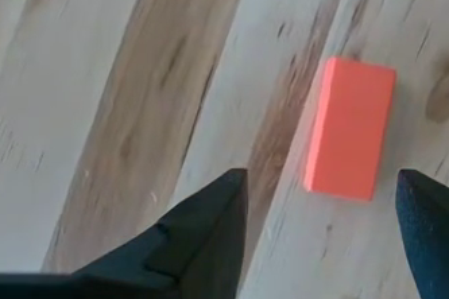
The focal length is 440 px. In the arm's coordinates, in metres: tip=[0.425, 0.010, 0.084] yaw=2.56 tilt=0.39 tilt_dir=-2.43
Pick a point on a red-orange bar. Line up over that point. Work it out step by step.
Red-orange bar: pixel (348, 125)
Spot straight below the gripper: (291, 163)
Offset right in the picture ≈ 0.024 m
Offset up in the picture ≈ 0.017 m
Picture right, in the arm's axes = (cos(yaw), sin(yaw)) = (cos(2.56), sin(2.56)) = (-0.836, 0.549)
Picture up, in the arm's axes = (-sin(yaw), cos(yaw)) = (-0.549, -0.836)
Move = offset right × picture right + offset up × picture up = 0.024 × (-0.836, 0.549) + 0.017 × (-0.549, -0.836) = (-0.029, -0.001) m
Goal = tip + move = (0.425, 0.010) + (-0.029, -0.001) = (0.396, 0.009) m
Distance to move = √((-0.029)² + (-0.001)²) = 0.029 m
Lined up before the move (within 0.02 m)? 0.029 ≥ 0.02, so no
